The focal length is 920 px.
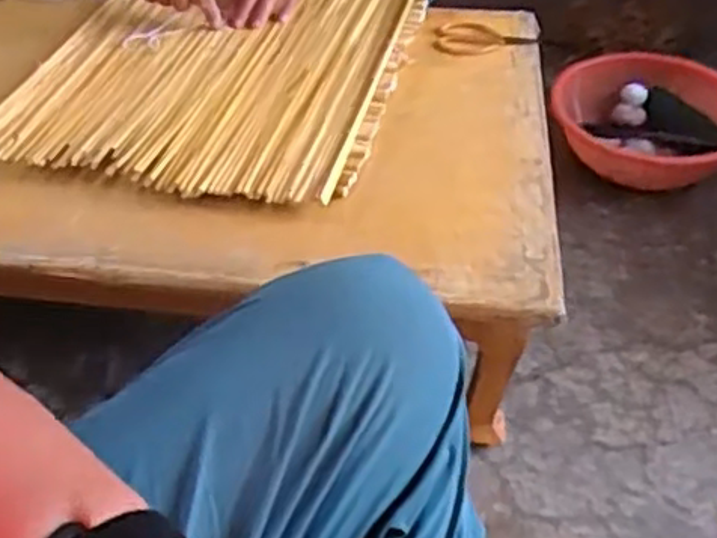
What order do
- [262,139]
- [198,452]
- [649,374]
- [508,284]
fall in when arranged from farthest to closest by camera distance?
1. [649,374]
2. [262,139]
3. [508,284]
4. [198,452]

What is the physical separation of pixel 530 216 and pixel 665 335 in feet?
1.049

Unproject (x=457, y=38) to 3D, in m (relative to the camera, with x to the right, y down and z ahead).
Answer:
(0.126, -0.297, 1.175)

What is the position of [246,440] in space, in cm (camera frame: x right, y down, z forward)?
(-5.8, 8.7, 47.6)

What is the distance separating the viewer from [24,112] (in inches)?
39.76

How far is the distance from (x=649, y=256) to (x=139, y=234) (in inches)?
27.16

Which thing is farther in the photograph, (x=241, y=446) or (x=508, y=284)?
(x=508, y=284)

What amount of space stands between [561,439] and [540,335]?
14.9 cm

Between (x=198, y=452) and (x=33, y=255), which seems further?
(x=33, y=255)

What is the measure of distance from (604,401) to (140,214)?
555mm

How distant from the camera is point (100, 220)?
0.929 metres

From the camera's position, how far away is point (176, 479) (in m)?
0.471

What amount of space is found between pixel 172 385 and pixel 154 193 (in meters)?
0.477

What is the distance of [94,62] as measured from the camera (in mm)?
1089

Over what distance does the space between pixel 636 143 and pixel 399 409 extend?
0.977 meters

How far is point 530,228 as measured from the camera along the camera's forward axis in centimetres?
90.6

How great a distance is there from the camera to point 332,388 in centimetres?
48.9

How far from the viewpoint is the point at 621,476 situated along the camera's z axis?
3.303ft

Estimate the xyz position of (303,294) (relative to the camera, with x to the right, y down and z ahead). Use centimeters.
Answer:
(-3.2, 1.4, 52.4)

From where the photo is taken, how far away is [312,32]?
1.167m

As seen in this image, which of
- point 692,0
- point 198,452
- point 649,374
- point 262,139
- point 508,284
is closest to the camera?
point 198,452

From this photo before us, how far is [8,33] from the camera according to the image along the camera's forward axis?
1.269m

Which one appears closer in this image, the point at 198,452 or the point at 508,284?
the point at 198,452
